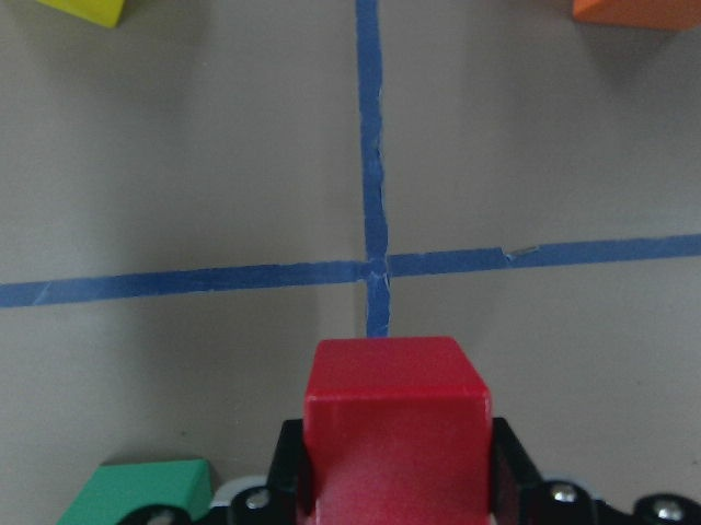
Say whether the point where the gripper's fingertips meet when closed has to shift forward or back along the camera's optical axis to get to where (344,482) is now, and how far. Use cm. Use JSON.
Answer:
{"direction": "back", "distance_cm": 2.5}

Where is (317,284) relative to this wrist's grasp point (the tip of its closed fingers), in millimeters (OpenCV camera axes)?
(-27, -49, 47)

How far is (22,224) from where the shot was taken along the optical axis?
19.5cm

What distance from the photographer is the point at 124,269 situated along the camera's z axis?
0.203 m

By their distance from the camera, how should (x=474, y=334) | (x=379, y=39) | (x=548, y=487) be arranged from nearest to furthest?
(x=548, y=487)
(x=379, y=39)
(x=474, y=334)

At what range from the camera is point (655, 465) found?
233mm

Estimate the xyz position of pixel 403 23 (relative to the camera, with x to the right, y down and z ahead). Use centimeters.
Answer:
(1.8, -9.0, 19.1)

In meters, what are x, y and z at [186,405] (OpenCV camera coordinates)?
(-0.072, 0.061, 0.215)

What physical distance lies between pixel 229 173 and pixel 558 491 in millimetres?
153

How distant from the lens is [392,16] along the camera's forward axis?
0.190 m

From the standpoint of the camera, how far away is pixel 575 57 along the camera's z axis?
198mm

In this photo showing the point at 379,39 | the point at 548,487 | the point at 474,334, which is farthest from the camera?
the point at 474,334

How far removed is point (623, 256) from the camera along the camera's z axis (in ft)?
0.700

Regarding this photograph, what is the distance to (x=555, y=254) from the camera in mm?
211

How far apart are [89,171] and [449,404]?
15.7 centimetres

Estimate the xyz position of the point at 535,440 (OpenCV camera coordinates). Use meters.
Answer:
(0.081, 0.081, 0.228)

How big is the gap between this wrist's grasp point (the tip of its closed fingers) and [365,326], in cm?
6.1

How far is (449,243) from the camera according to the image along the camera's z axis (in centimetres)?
20.8

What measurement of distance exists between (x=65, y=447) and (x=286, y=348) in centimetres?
10.5

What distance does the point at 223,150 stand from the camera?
0.195 metres

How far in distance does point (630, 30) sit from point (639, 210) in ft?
0.235

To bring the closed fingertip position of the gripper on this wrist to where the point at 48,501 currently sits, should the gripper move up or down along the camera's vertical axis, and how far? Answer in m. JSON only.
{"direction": "down", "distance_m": 0.047}

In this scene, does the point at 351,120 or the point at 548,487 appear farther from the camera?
the point at 351,120

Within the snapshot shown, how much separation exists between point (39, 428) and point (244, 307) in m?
0.102

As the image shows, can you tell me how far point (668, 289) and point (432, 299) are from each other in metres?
0.102

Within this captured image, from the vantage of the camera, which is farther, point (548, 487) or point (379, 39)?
point (379, 39)
